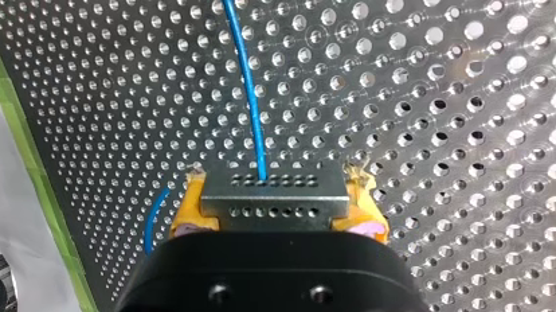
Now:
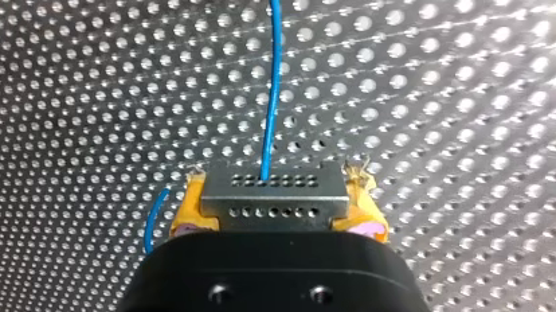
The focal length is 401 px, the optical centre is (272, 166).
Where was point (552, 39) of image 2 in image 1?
out of view
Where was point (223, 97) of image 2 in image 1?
[488, 20]
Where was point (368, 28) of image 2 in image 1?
out of view
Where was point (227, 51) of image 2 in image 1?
out of view
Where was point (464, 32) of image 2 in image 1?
out of view
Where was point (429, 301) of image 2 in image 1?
out of view
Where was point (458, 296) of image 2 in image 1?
out of view
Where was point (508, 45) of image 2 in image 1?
out of view
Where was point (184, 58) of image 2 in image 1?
out of view
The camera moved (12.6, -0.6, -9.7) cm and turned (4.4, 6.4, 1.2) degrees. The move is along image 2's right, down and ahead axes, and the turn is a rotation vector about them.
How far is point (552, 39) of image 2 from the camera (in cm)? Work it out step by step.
Same point in image 1: out of view, so can't triangulate
Depth by eye ≈ 23.0 cm
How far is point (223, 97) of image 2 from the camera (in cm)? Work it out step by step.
Same point in image 1: (488, 20)
Lens distortion: small
Without the rotation = (488, 20) rotated by (-4.4, -6.4, -1.2) degrees = (426, 57)
Disparity in x = 426 - 223 = 203 px
Pixels from centre = 426 - 272 = 154 px
Depth = (focal length × move right - pixels from centre × move ahead) / disparity = (401 × 12.6 - 154 × (-9.7)) / 203 = (5052.6 - (-1493.8)) / 203 = 6546.4 / 203 = 32.2 cm
